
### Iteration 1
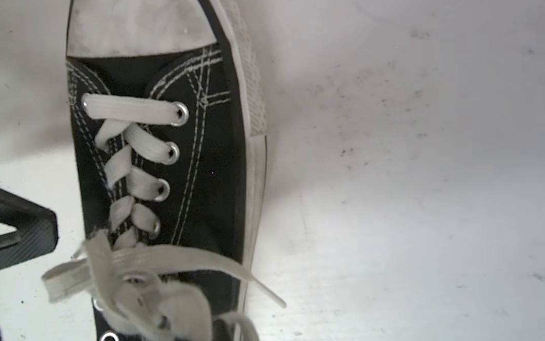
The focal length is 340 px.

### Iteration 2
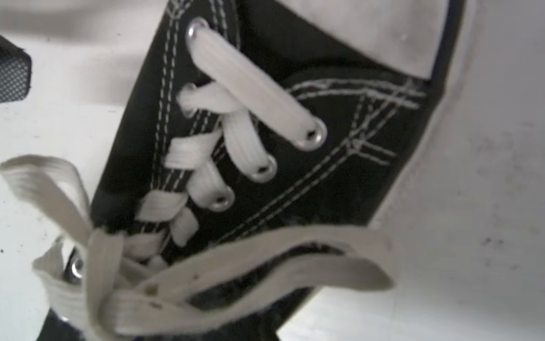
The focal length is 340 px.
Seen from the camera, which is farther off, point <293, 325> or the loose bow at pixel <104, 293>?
Point <293, 325>
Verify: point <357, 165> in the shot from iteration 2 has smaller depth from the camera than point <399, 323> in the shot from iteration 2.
Yes
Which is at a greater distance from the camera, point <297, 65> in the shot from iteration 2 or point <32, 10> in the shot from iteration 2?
Point <32, 10> in the shot from iteration 2
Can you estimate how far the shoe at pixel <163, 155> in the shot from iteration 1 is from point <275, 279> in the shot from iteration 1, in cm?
7.8 cm
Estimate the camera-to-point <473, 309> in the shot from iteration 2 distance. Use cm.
13.2 cm
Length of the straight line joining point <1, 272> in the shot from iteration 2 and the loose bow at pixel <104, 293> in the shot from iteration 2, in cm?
13.5 cm
